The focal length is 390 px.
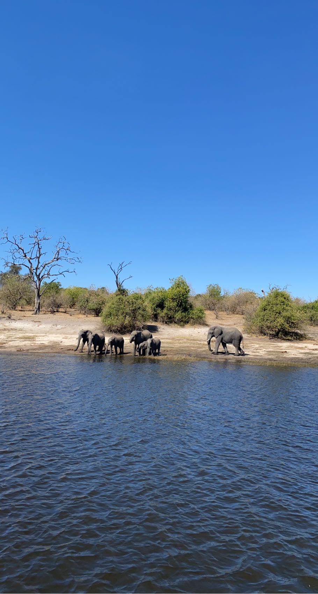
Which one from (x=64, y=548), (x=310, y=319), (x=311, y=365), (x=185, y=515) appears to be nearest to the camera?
(x=64, y=548)

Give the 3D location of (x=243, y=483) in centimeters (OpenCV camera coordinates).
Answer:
(195, 429, 900)

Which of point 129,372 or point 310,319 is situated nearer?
point 129,372

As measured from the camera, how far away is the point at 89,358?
27438 millimetres

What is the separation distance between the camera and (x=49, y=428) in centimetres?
1203

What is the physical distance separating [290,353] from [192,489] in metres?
25.6

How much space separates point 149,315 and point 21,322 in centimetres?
1357

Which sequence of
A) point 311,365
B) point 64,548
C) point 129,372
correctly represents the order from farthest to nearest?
point 311,365, point 129,372, point 64,548

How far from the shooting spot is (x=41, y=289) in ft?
195

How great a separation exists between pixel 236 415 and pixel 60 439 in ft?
21.0

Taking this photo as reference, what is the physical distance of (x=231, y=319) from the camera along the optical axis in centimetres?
5534

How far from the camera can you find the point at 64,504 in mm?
7754

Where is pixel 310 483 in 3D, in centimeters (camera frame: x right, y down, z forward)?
(353, 434, 909)

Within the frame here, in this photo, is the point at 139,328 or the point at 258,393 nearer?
the point at 258,393

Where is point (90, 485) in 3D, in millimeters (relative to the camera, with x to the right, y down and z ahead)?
(-1508, 4132, 8570)

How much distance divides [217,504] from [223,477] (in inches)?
47.6

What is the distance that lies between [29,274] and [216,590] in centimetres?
5183

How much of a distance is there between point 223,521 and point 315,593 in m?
2.05

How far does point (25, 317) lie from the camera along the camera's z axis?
1777 inches

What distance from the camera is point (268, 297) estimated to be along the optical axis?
39.8 m

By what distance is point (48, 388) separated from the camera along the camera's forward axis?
17.2 meters

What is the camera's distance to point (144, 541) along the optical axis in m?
6.70

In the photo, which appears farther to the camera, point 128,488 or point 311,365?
point 311,365
